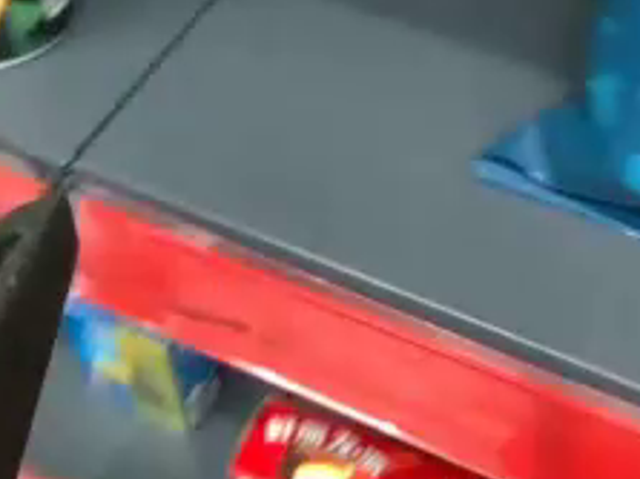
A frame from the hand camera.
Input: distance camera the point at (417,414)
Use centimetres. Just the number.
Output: 30.4
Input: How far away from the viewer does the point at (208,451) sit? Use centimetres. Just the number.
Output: 70.5
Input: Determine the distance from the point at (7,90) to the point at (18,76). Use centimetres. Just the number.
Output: 0.8
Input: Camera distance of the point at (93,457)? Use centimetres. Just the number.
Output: 70.7
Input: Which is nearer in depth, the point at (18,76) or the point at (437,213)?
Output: point at (437,213)
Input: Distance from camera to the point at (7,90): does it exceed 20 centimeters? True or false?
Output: true
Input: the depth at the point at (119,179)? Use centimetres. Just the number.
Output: 33.7
